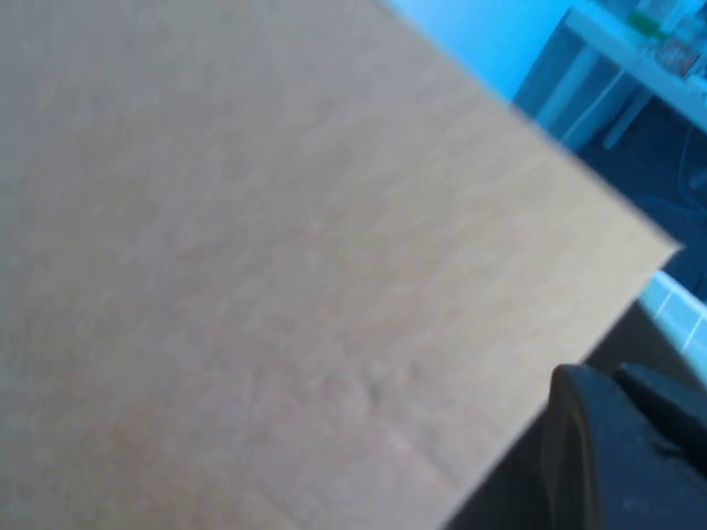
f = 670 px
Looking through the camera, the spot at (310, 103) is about 18.9 cm away.
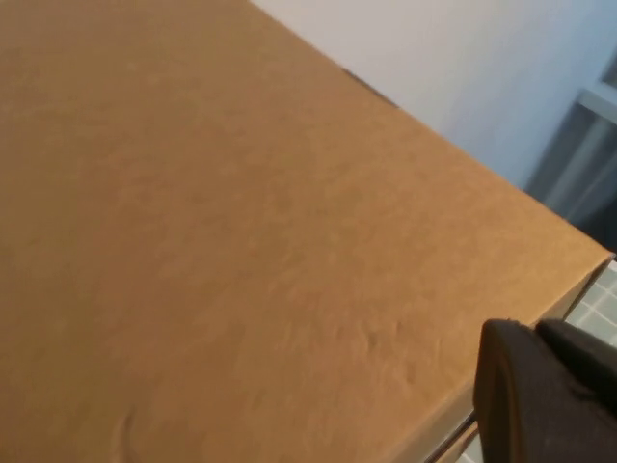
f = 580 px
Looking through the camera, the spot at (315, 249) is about 22.9 cm away.
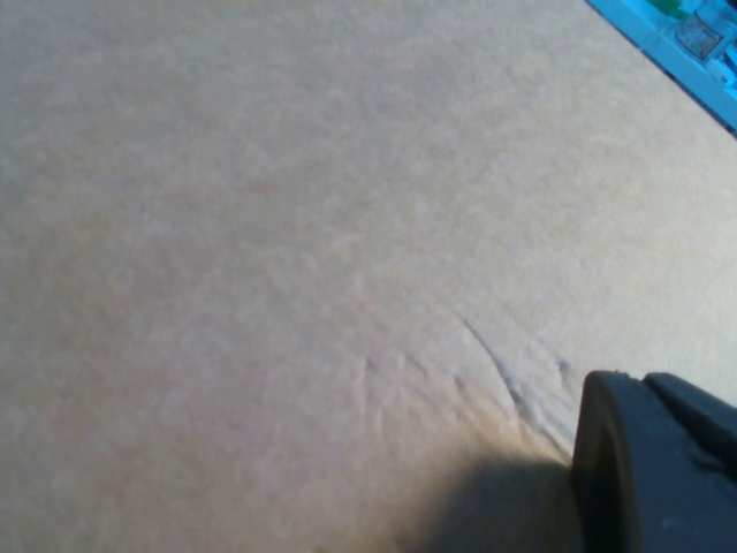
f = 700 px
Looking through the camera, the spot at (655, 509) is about 7.7 cm away.
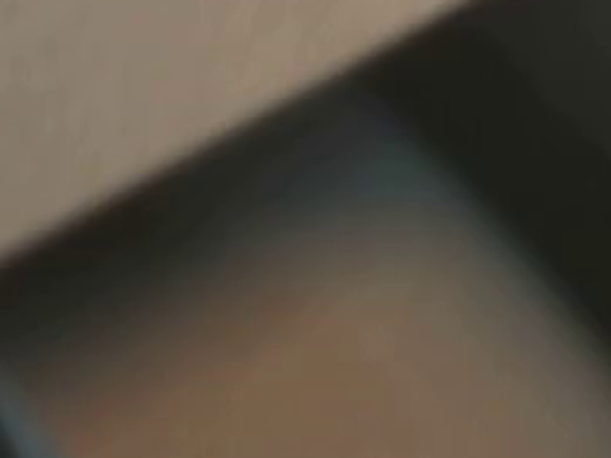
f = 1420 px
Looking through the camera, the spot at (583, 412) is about 50.6 cm away.
